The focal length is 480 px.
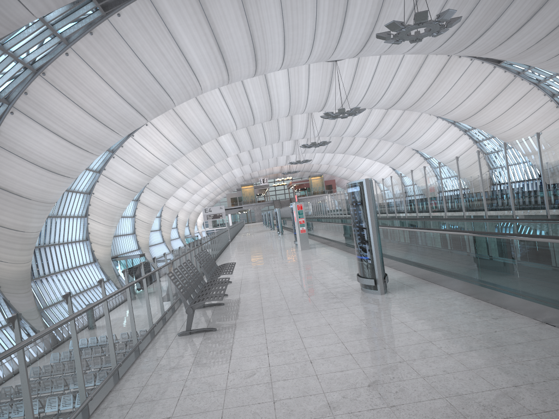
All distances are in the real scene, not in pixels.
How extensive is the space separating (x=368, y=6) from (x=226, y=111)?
67.9 ft

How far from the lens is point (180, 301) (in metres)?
9.72

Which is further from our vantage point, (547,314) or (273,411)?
(547,314)

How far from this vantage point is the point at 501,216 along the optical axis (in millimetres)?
8827

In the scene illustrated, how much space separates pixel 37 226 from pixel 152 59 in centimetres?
1341

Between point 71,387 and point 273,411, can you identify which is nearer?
point 273,411

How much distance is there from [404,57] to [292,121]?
2253 centimetres

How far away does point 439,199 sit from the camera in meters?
11.6

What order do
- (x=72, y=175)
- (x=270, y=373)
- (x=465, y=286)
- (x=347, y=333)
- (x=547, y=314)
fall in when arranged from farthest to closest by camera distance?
(x=72, y=175) > (x=465, y=286) > (x=347, y=333) > (x=547, y=314) > (x=270, y=373)

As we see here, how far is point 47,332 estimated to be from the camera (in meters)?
3.57

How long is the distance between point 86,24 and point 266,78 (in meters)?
21.8

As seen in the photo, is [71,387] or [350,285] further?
[350,285]

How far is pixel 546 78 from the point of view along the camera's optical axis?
43.8 m

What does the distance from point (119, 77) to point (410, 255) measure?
22375mm

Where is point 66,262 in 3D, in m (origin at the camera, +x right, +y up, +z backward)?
(-17.74, -4.40, -40.40)

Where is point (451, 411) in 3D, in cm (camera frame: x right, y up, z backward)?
(118, -139, -333)

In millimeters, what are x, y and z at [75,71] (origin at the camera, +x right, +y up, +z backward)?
(-10682, 7222, -25363)

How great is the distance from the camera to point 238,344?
5.88 m

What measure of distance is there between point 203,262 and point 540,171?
645cm

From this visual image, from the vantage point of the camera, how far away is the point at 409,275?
9298 millimetres

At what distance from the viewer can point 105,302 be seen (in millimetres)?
5247

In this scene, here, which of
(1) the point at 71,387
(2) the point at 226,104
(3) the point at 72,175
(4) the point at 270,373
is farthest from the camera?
(2) the point at 226,104

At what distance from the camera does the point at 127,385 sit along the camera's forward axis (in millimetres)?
4876
